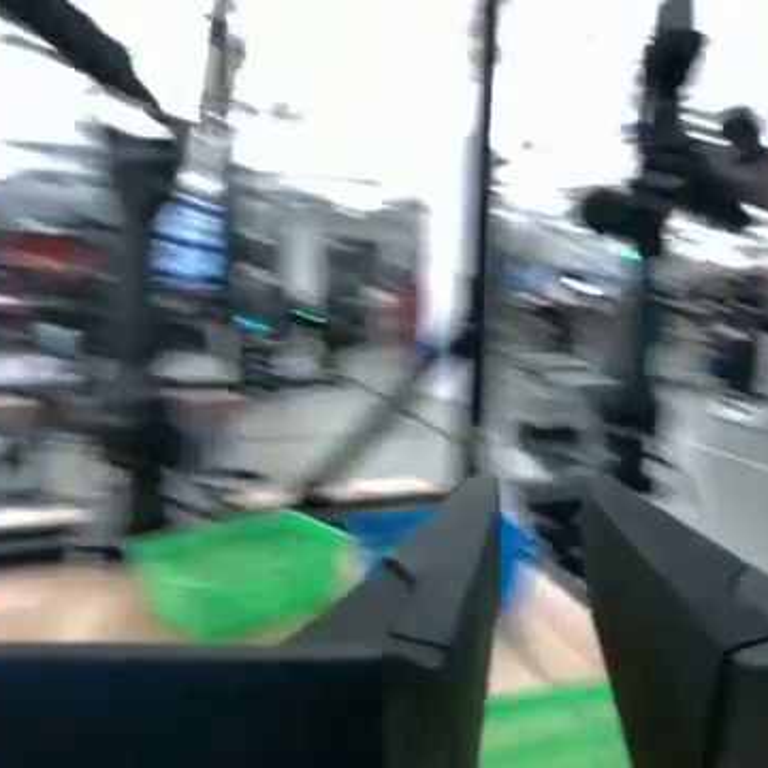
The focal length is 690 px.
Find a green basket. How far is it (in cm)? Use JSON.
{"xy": [263, 594], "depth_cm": 56.7}
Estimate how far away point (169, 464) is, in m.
0.717
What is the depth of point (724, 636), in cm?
6.0
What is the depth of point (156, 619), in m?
0.565
